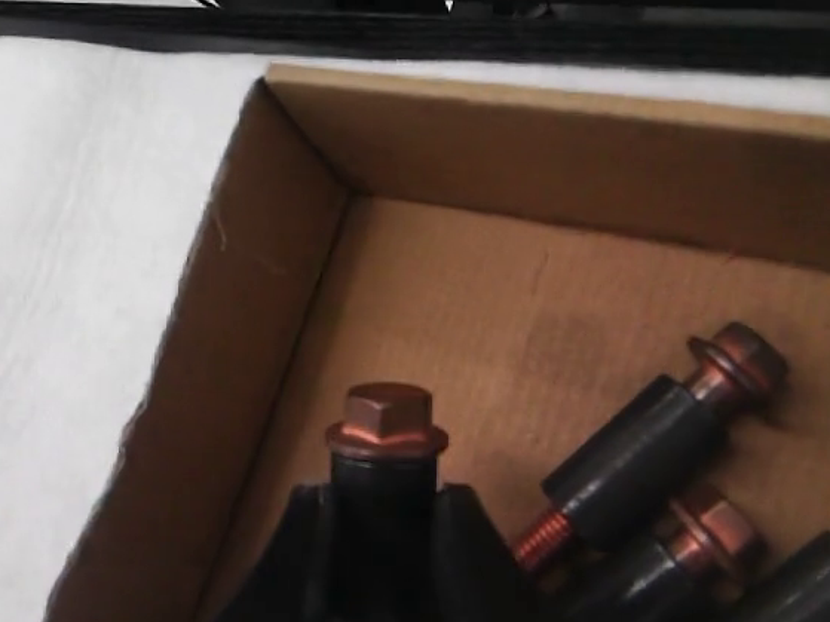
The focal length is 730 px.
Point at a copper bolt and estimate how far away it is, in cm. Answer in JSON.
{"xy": [740, 373], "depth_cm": 13.8}
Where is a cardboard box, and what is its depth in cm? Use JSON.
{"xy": [512, 251], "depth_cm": 18.1}
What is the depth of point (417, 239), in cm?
19.1
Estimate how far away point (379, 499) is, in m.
0.106
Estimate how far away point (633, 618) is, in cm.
13.3
